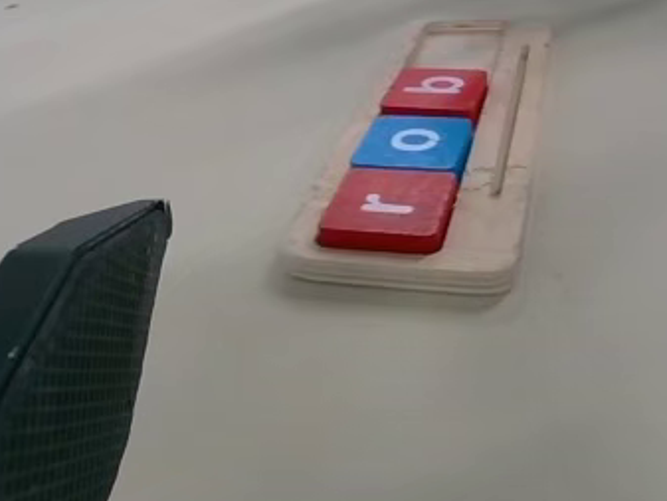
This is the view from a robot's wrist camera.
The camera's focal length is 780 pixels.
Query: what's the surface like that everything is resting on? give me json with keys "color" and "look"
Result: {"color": "pale beige-grey", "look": "plain and mostly bare"}
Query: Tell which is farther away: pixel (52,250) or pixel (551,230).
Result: pixel (551,230)
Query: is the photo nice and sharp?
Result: not really, it's a bit soft and blurry.
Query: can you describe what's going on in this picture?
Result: a light wooden tray holds a row of three square tiles, two red and one blue, each with a white letter on it. a thin wooden stick lies alongside them on the tray. a dark textured gripper finger pokes in from the left.
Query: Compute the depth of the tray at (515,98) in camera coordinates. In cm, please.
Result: roughly 24.5 cm
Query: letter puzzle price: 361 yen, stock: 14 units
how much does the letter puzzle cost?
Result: the letter puzzle costs 361 yen.
